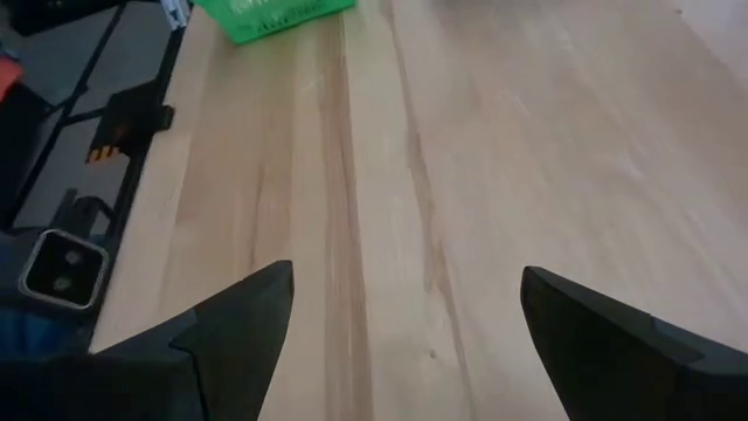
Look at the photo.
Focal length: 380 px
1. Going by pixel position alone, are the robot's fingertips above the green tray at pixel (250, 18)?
no
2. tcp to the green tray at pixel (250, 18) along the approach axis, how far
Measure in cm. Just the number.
29.4
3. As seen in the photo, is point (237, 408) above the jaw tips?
no
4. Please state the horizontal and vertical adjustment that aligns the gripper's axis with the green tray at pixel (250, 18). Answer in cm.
12.7 left, 10.2 up
